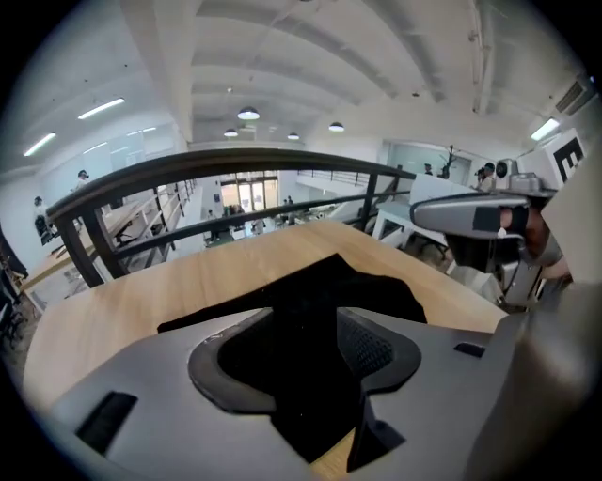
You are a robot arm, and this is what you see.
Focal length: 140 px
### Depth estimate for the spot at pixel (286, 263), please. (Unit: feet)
It's 1.1 ft away.

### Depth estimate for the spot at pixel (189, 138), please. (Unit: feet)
It's 12.4 ft away.

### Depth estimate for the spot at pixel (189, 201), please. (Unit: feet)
It's 10.2 ft away.

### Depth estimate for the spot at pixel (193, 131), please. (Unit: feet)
It's 12.2 ft away.

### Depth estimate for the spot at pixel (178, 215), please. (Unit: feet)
It's 6.1 ft away.

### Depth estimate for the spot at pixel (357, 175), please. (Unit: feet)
It's 17.9 ft away.

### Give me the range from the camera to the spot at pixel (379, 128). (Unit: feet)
Roughly 13.0 ft.

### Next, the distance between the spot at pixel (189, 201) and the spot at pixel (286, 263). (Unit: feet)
I get 13.9 ft.

